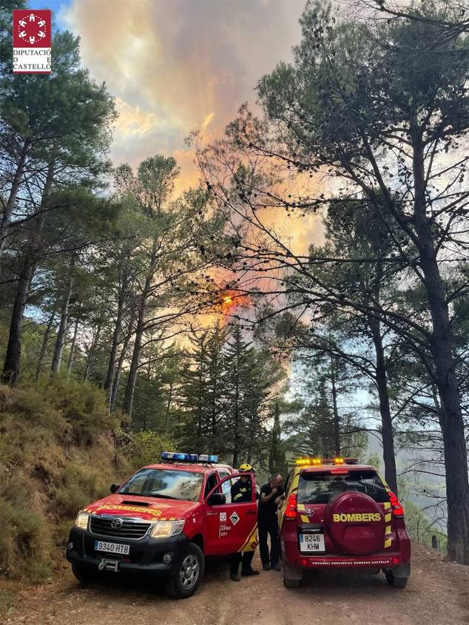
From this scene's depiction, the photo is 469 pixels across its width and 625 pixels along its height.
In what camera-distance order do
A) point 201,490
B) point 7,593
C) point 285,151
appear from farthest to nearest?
1. point 285,151
2. point 201,490
3. point 7,593

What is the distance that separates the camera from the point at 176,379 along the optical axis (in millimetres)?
39219

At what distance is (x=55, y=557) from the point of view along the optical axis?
7223mm

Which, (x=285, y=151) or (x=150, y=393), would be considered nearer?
(x=285, y=151)

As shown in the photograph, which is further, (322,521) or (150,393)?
(150,393)

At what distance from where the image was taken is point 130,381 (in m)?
20.6

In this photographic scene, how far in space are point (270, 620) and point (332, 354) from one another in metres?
10.1

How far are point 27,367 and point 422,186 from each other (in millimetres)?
14641

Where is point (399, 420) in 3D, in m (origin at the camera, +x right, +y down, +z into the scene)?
(7.61, 5.00, 19.64)

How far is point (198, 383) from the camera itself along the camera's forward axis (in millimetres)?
31609

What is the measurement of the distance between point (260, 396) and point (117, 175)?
18349 mm

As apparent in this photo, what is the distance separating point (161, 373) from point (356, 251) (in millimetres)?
29420

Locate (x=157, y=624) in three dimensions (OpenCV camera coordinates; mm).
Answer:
(-903, 3682, 5008)

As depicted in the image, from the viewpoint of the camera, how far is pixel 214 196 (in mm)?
9938

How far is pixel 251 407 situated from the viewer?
30938 mm

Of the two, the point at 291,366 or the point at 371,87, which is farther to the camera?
the point at 291,366

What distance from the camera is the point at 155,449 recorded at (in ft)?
54.7

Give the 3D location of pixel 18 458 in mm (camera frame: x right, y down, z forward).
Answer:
(-4591, 3103, 9039)

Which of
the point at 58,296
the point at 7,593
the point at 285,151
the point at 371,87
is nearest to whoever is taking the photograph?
the point at 7,593

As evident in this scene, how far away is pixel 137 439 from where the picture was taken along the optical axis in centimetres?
1700

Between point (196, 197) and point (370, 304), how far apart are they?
953cm

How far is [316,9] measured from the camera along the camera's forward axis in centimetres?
955

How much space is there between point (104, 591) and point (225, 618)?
178 cm
